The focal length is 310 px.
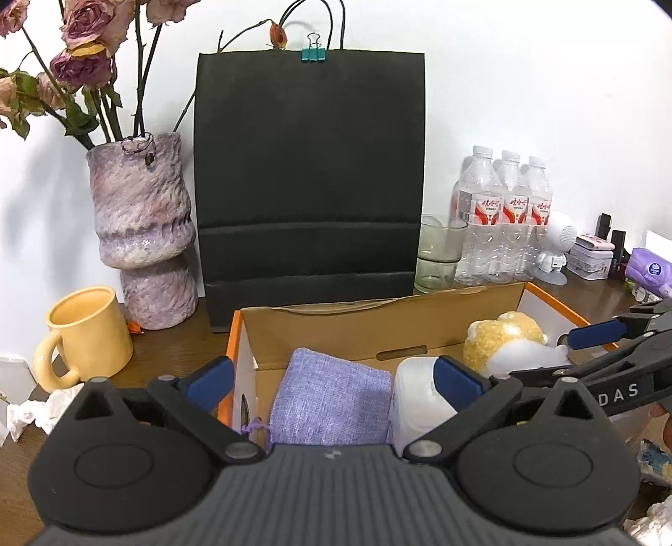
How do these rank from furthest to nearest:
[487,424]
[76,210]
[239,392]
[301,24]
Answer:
[76,210] → [301,24] → [239,392] → [487,424]

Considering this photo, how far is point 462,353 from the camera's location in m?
0.331

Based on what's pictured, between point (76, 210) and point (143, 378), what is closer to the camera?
point (143, 378)

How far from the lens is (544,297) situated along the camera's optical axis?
0.305 m

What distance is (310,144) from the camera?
1.029 feet

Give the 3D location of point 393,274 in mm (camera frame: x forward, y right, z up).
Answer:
(382, 72, 9)

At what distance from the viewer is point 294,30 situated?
0.336 meters

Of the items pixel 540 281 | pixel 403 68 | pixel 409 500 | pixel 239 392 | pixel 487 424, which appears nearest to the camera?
pixel 409 500

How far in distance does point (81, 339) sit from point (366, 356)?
306 mm

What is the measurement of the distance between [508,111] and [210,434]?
23.46 inches

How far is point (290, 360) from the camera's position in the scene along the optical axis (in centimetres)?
30.9

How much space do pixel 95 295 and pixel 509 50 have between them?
0.743m

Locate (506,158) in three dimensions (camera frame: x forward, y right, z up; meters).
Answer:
(0.434, 0.283, 0.203)

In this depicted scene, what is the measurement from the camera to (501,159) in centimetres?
46.1

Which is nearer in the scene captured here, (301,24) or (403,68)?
(403,68)

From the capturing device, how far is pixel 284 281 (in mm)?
366

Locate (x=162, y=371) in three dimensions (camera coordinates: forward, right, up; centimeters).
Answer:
(29.7, -18.8, -9.9)

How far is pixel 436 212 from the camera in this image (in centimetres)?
49.3

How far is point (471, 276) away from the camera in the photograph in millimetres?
500

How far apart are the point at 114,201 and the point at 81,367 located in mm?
187

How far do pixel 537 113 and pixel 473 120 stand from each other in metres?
0.160

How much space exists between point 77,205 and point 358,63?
18.44 inches

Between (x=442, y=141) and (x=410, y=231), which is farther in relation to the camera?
(x=442, y=141)
